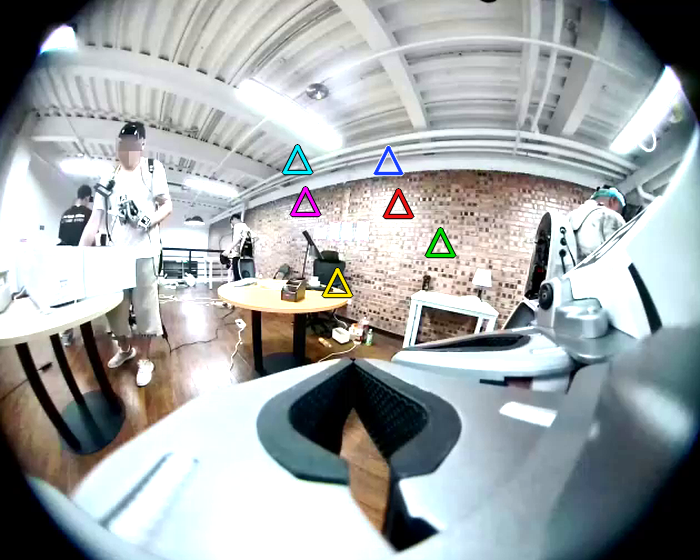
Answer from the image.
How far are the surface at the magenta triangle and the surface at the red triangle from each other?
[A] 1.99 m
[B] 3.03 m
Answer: A
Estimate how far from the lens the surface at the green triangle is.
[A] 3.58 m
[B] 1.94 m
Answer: B
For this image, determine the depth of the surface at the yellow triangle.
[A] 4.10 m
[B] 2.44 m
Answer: B
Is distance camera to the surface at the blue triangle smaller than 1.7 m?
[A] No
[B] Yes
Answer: A
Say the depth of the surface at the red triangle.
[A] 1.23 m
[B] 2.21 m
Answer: B
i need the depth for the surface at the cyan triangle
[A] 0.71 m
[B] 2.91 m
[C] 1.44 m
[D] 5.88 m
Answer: B
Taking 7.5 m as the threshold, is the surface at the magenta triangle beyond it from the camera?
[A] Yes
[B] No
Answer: B
